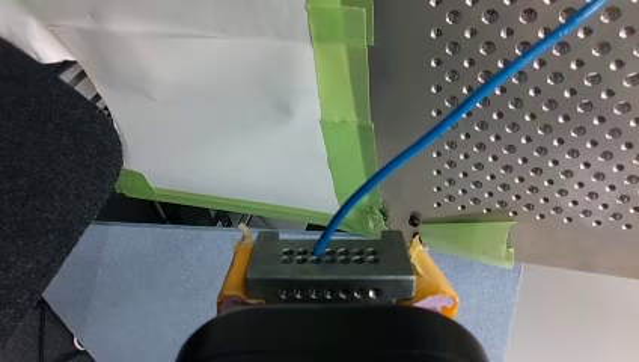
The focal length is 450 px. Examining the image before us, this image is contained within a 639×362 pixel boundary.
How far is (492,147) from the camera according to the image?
1.082ft

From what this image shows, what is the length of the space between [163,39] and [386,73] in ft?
0.614

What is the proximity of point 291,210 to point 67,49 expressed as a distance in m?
0.264

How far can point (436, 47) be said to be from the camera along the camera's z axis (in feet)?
0.933

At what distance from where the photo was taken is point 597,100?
0.278 metres

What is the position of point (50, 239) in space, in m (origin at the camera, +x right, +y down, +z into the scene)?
(-0.255, 0.043, 0.429)

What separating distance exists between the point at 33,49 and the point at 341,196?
32.7cm

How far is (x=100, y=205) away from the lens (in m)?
0.468

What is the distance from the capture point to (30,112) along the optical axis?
431 millimetres

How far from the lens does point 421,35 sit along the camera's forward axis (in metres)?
0.282

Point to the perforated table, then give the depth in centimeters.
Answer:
(528, 136), 31.8 centimeters

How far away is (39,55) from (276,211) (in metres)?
0.276

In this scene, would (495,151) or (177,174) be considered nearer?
(495,151)

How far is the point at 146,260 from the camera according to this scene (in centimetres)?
55.6

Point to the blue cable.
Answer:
(452, 119)

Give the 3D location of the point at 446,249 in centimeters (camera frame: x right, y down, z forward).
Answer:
(11.7, 5.2, 42.4)

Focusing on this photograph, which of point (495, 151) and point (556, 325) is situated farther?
point (556, 325)

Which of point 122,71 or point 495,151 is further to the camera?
point 122,71

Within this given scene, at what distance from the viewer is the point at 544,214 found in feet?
1.196
